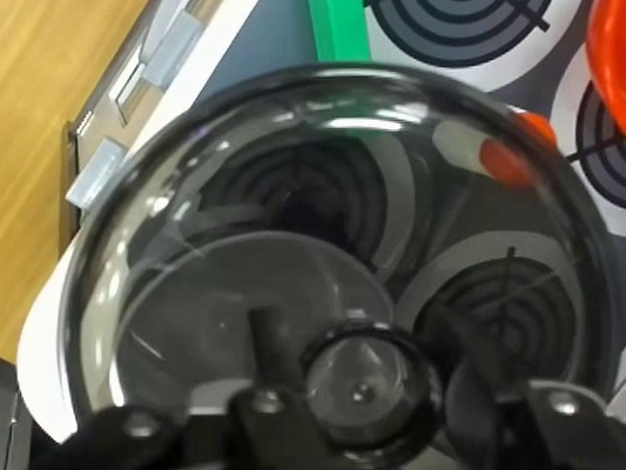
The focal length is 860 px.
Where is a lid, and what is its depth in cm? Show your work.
Position in the image: (345, 230)
Endpoints: (89, 216), (613, 305)
Size in pixels = sqrt((613 - 89)^2 + (305 - 216)^2) = 532 px
Actual size ≈ 11.4 cm
Distance from the camera = focal length * actual size / size in pixels = 860 * 11.4 / 532 = 18.4 cm
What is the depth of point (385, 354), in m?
0.173
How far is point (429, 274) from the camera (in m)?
0.184
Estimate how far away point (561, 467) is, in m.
0.105
